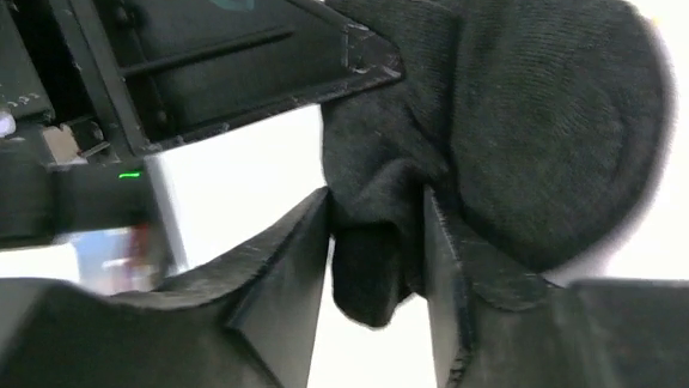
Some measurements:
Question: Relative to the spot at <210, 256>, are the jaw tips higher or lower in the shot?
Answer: The jaw tips are higher in the shot.

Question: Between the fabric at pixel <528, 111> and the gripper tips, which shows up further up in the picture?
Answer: The fabric at pixel <528, 111> is further up in the picture.

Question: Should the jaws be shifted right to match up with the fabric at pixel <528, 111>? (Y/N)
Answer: Y

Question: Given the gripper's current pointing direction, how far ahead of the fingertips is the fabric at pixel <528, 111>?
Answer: 7 millimetres in the pointing direction.

